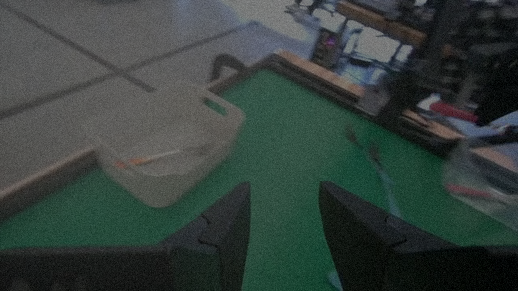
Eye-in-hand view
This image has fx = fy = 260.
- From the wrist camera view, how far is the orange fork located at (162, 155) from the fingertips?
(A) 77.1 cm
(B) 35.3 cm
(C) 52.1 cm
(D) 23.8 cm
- (B) 35.3 cm
